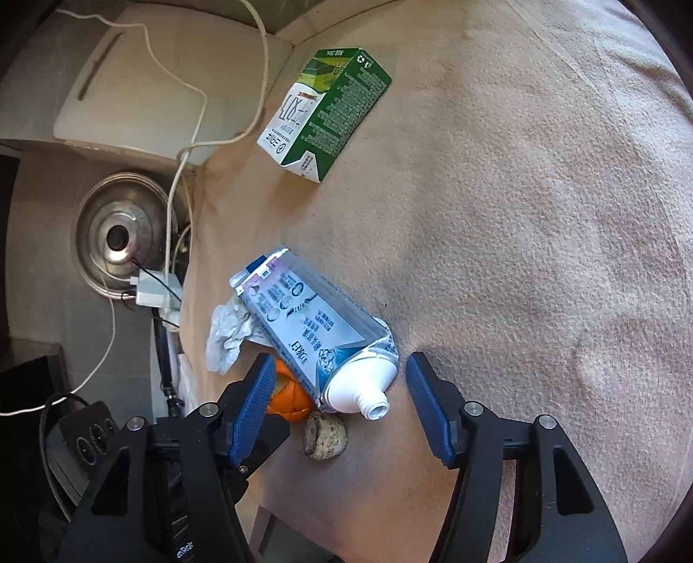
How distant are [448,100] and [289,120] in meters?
0.123

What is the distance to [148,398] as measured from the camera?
0.637 meters

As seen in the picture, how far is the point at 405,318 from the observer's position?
0.414 ft

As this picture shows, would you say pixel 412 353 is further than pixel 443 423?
Yes

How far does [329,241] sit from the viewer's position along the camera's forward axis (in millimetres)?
183

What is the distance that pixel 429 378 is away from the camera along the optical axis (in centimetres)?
9.3

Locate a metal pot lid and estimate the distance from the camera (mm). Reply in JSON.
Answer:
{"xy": [117, 234], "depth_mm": 434}

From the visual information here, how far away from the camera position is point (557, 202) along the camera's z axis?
77 mm

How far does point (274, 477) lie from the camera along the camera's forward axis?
0.198 metres

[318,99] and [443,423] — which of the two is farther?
[318,99]

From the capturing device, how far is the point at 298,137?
0.519 ft

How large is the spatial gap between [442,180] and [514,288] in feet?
0.212

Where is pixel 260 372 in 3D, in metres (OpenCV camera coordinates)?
(-0.033, 0.034, 0.101)

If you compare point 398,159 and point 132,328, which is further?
point 132,328

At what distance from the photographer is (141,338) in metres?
0.588

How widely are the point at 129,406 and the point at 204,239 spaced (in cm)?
69.1

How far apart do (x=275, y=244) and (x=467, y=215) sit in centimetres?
17.0

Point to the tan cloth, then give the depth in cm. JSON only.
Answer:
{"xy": [520, 217], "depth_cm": 8.9}

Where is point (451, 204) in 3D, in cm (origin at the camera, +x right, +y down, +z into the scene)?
(5.2, -4.0, 11.5)

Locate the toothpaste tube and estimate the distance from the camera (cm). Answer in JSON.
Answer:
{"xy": [310, 336], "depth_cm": 15.6}
